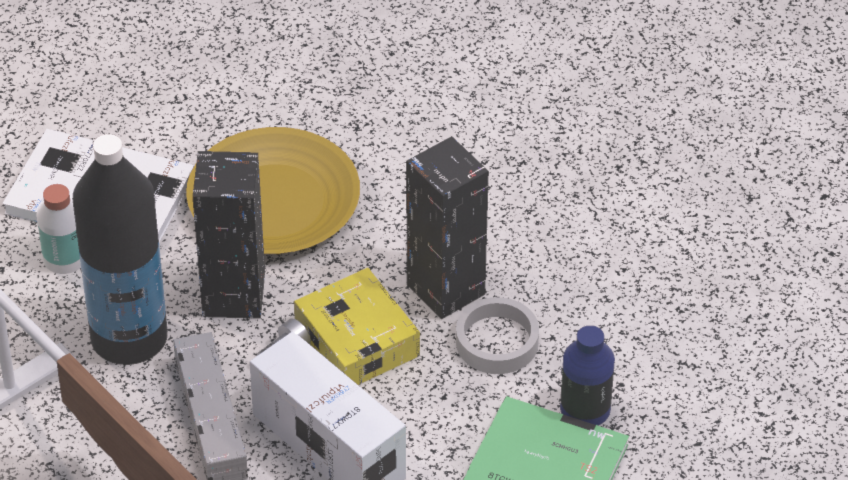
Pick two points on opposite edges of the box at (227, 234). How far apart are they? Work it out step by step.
Actual span ≈ 7.4 cm
Endpoints: (196, 236), (262, 233)
Apparent span = √((262 - 196)² + (236 - 233)²) = 66 px
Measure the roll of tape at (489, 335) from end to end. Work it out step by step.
Actual span ≈ 9.2 cm
Endpoints: (456, 335), (538, 335)
Apparent span = 538 - 456 = 82 px
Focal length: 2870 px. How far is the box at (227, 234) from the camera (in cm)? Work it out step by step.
Distance from the camera = focal length · actual span / apparent span = 2870 · 7.4 / 66 = 321.8 cm
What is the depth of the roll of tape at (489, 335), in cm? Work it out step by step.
Distance from the camera = focal length · actual span / apparent span = 2870 · 9.2 / 82 = 322.0 cm
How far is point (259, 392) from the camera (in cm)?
313.3
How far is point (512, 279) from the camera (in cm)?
331.4
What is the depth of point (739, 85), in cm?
352.9
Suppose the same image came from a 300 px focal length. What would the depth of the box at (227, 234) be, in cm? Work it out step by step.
Distance from the camera = focal length · actual span / apparent span = 300 · 7.4 / 66 = 33.6 cm
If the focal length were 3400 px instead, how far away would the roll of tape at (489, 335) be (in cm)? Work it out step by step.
Distance from the camera = focal length · actual span / apparent span = 3400 · 9.2 / 82 = 381.5 cm
